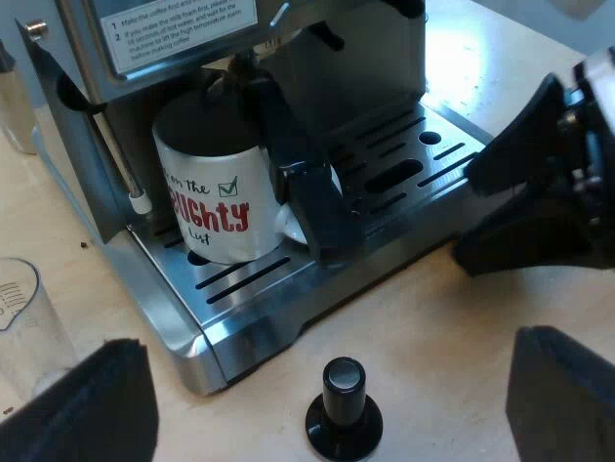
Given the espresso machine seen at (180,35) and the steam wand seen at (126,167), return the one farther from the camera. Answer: the steam wand
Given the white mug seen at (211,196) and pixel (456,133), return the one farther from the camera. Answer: pixel (456,133)
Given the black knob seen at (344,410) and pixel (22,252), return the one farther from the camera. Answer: pixel (22,252)
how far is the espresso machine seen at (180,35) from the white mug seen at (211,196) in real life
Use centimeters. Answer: 12.3 centimeters
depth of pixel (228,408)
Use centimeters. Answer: 39.5 centimeters
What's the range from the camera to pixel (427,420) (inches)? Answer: 15.1 inches
